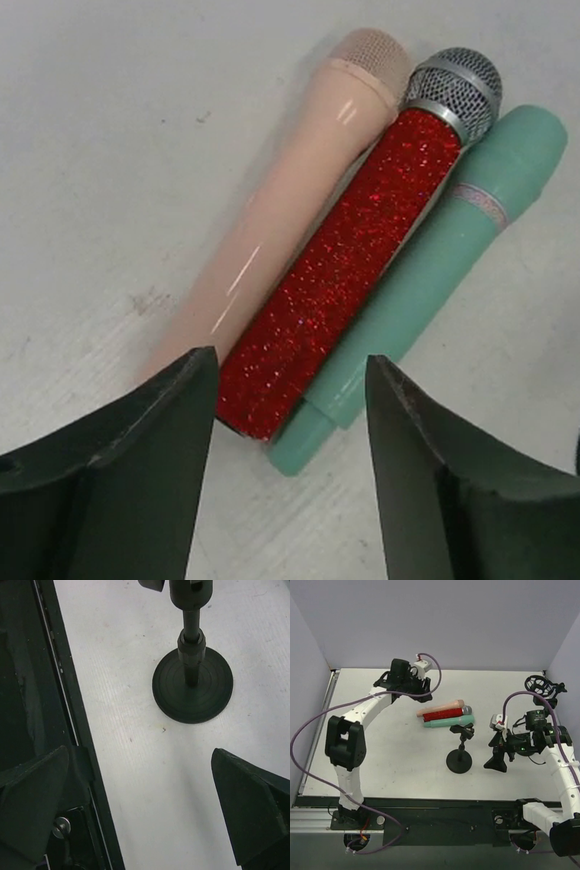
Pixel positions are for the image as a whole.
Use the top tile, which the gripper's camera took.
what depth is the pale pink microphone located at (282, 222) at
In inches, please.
Looks like 10.9 inches.
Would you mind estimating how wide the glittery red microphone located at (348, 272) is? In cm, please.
About 4.0 centimetres across.
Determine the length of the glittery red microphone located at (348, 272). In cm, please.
22.4 centimetres, roughly.
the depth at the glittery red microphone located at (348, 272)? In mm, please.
The depth is 278 millimetres.
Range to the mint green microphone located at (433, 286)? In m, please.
0.290 metres, roughly.
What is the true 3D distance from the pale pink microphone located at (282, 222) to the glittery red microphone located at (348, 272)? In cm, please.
~4.0 centimetres
